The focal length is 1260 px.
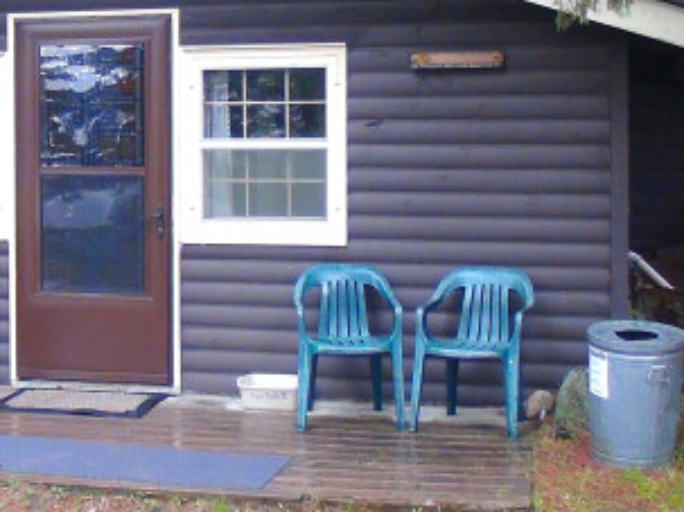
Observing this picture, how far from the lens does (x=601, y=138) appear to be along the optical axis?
708cm

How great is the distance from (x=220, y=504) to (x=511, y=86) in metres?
2.90

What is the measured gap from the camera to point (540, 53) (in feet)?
23.3

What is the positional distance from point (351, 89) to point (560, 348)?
6.14 ft

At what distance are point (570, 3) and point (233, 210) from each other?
229 cm

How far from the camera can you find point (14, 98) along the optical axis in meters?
7.60

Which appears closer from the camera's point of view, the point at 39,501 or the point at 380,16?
the point at 39,501

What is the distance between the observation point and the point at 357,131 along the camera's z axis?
287 inches

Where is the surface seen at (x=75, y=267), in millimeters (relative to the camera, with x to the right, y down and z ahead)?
(-1638, 71, 7631)

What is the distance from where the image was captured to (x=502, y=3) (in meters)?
7.11

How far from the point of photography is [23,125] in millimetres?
7589

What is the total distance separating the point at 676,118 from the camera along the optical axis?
12.1 metres

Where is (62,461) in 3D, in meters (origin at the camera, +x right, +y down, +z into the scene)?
(-1.41, 1.03, 6.27)

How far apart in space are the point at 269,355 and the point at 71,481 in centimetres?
180

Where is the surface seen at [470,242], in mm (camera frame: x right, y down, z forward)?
(716, -81, 7242)

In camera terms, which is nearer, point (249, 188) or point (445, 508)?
point (445, 508)

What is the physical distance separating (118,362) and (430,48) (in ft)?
8.67

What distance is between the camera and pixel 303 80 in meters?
7.35

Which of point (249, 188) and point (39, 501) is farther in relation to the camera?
point (249, 188)

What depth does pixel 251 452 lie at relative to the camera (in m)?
6.49

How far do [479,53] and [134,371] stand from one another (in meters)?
2.78
